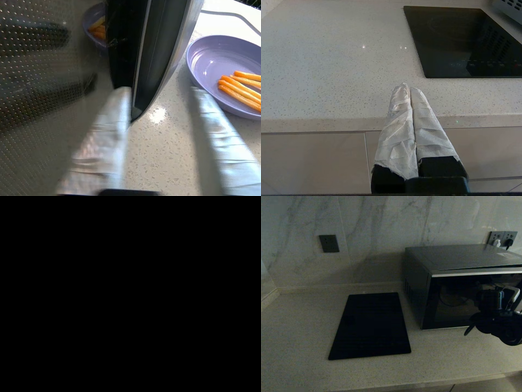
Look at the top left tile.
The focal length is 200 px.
Determine whether the lavender plate at (210,58) or point (177,145) is closer to the camera.
Answer: Point (177,145).
Which is closer to where the photo was taken from, point (195,72) or point (168,172)?
Answer: Point (168,172).
Tell me the distance from the viewpoint to point (168,123). Answer in centimetres.
Answer: 27.9 cm.
Which one is less deep in the scene, point (253,16) or point (220,42)?
Answer: Point (220,42).
So how far away from us is point (132,143) in this picture (centimetres)?
Answer: 24.9 cm.
